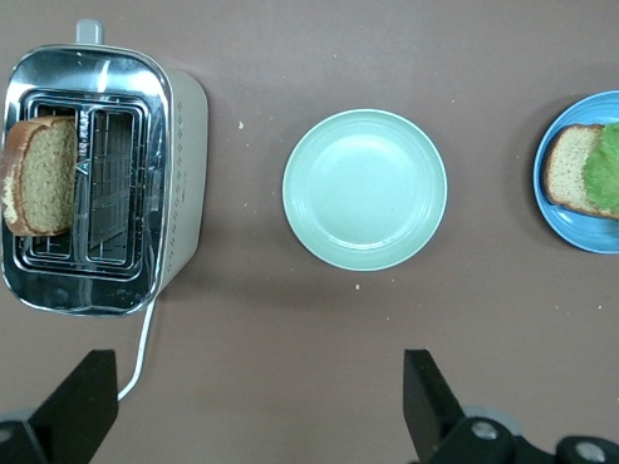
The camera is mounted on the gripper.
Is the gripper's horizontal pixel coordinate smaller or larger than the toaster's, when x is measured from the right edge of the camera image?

Smaller

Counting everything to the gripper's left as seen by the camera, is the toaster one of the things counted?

Yes

